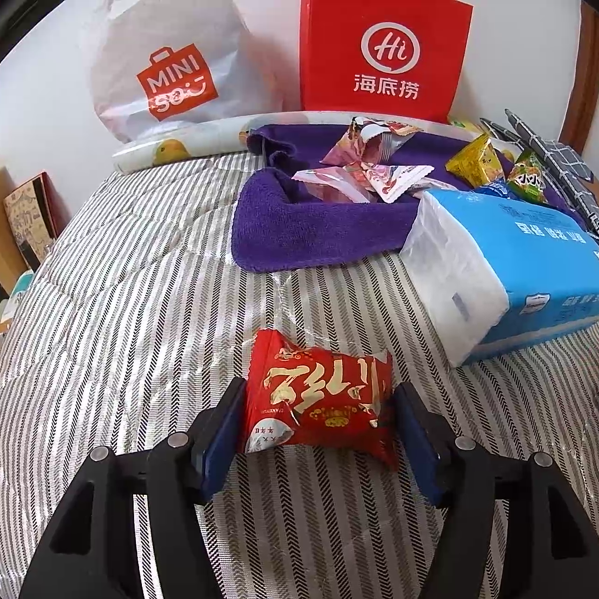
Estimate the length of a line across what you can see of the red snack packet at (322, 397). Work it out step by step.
Actual size: about 5.6 cm
Edges: (246, 389), (391, 405)
Apparent size = sqrt((391 - 246)^2 + (405 - 389)^2) = 146 px
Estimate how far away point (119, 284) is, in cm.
15.9
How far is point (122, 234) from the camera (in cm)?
19.6
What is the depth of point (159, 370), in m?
0.123
